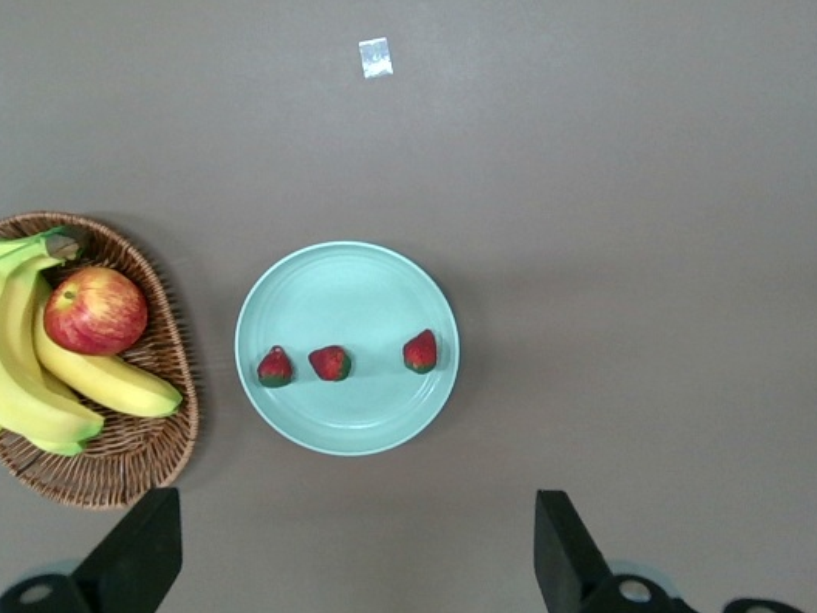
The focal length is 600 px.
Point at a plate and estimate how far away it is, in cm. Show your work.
Location: (347, 287)
Endpoints: (235, 349), (460, 349)
Size in pixels = 460 − 235 = 225 px
Physical size ≈ 19.9 cm
Distance = focal length × physical size / size in pixels = 600 × 19.9 / 225 = 53.1 cm
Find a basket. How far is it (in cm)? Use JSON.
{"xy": [130, 463], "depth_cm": 57.0}
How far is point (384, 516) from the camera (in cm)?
58.5
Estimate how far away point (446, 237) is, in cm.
52.9
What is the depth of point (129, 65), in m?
0.508
